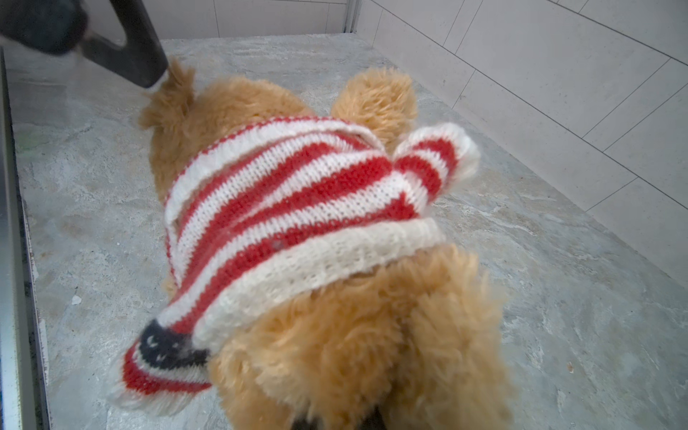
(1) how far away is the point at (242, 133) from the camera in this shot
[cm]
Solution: 8.5 cm
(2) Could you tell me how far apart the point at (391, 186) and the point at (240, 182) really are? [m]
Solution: 0.050 m
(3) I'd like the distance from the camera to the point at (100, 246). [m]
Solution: 0.237 m
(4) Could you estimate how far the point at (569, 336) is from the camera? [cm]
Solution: 28.7 cm
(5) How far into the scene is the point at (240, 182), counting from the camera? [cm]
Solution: 8.1 cm
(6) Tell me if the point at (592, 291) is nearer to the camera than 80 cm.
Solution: Yep
